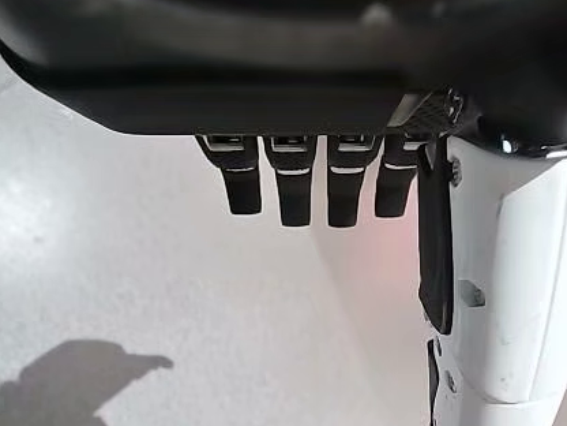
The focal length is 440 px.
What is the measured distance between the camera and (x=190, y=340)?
1.830 feet

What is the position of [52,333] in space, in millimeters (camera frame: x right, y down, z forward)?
(-242, 128, 481)

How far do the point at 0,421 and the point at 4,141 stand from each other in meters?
0.308

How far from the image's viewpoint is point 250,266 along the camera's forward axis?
659mm

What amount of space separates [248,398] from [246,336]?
8.1cm

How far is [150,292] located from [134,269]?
3.5cm

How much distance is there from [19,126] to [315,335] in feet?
1.548

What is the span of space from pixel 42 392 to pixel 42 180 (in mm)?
241

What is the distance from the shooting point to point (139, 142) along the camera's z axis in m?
0.652

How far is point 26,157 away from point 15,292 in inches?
6.53

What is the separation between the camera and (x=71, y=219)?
0.549m

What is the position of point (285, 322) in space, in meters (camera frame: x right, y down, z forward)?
(0.003, 0.163, 0.645)

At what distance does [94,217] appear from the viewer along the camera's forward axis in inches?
22.24

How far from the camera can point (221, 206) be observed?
683mm

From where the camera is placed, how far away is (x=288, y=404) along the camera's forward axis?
58.6cm

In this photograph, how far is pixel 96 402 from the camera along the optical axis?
472mm

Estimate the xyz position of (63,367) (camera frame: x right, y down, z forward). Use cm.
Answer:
(-22.8, 16.2, 47.1)

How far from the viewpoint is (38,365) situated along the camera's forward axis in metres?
0.461
